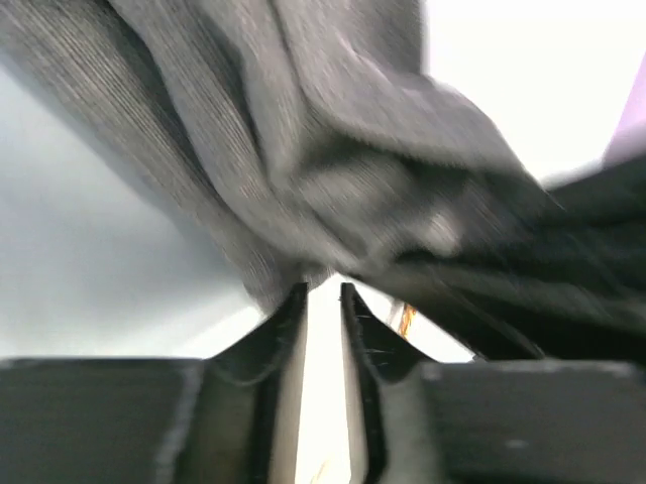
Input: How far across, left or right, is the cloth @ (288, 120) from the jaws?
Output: 0.007 m to the left to line up with the cloth @ (288, 120).
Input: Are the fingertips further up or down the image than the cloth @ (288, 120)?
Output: The fingertips are further down in the image.
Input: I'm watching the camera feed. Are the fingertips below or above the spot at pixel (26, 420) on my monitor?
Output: In the image, the fingertips are above the spot at pixel (26, 420).
